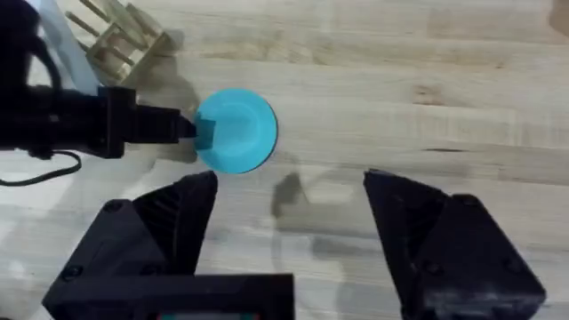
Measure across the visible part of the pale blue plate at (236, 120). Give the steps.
True span ≈ 11.2 cm
Edge pixels: (236, 89), (236, 172)
Apparent span = 172 − 89 = 83 px
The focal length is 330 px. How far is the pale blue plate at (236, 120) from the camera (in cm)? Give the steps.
Depth = focal length × true span ÷ apparent span = 330 × 11.2 ÷ 83 = 44.5 cm
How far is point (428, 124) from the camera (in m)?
0.422
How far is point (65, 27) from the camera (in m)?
0.274
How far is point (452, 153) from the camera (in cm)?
41.6
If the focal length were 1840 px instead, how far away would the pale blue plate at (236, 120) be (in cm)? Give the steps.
Depth = focal length × true span ÷ apparent span = 1840 × 11.2 ÷ 83 = 248.3 cm
